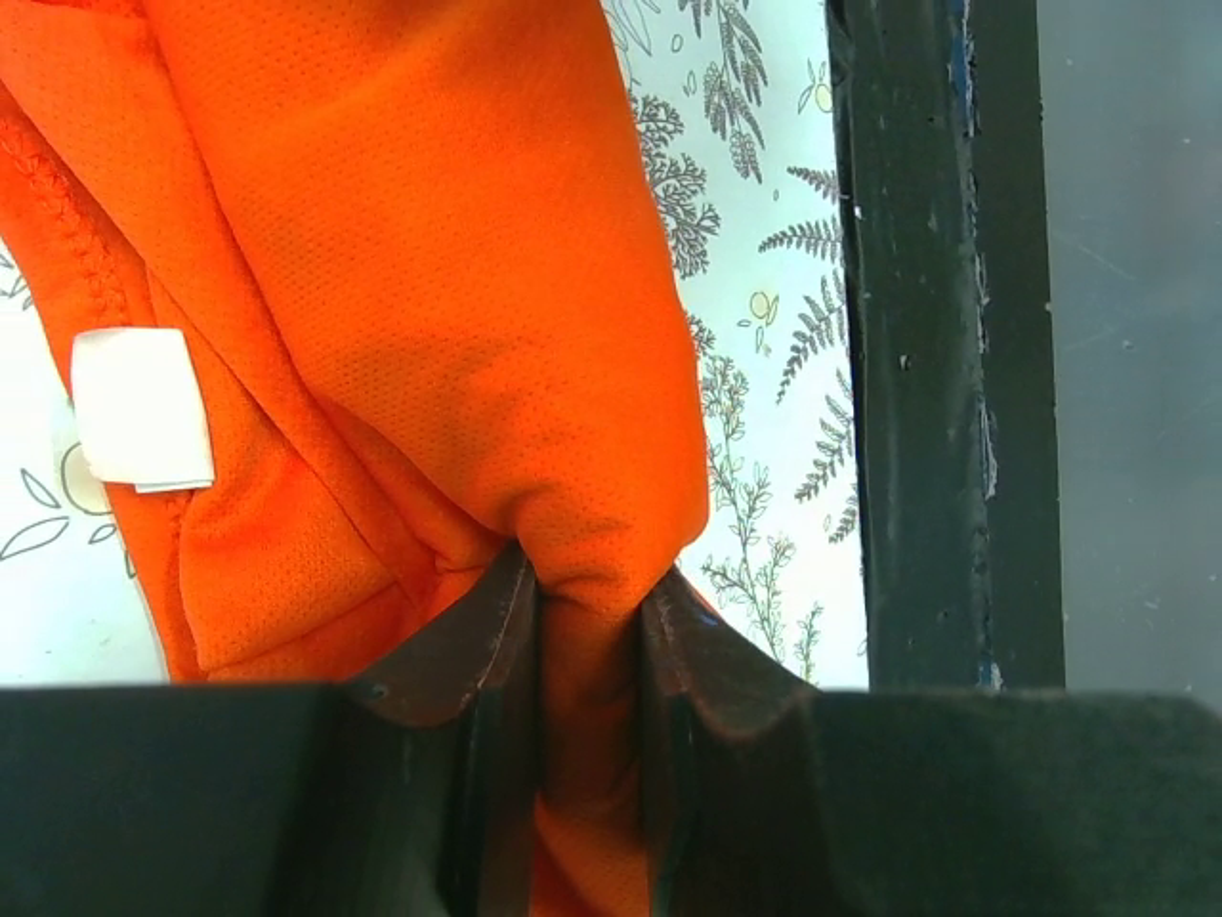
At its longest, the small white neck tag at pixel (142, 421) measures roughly 26 mm.
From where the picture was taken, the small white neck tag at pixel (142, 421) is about 117 mm away.
